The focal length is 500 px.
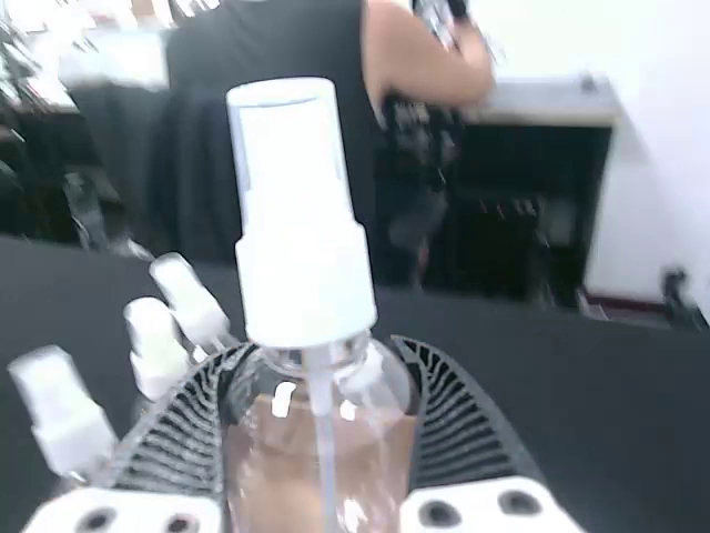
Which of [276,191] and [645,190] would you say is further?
[645,190]

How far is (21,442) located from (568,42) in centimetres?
175.3

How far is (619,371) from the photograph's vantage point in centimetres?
35.2

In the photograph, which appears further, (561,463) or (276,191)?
(561,463)

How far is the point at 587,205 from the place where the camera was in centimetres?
153.6

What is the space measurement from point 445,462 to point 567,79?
1.812m

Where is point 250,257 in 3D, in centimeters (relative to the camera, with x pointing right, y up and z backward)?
(-1.8, 0.1, -9.3)

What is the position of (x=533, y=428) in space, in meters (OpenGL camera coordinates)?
(0.115, -0.103, -0.316)

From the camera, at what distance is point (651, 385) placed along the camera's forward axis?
33.8 centimetres

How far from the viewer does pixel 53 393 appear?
190 millimetres

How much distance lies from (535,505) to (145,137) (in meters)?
0.611

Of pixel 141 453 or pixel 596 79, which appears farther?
pixel 596 79

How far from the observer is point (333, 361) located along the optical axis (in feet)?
0.326

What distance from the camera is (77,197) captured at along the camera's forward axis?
1658 mm

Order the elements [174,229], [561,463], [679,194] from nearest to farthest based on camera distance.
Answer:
[561,463] < [174,229] < [679,194]

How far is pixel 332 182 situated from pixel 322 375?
0.038m

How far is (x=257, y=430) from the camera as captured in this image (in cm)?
10.1

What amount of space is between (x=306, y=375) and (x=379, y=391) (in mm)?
16

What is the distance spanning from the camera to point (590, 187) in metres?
1.504

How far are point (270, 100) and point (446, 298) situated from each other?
37.1 cm

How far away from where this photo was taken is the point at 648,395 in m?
0.332

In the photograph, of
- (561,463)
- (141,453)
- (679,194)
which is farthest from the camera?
(679,194)

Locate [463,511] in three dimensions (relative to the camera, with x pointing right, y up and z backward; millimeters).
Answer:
(17, -36, -74)
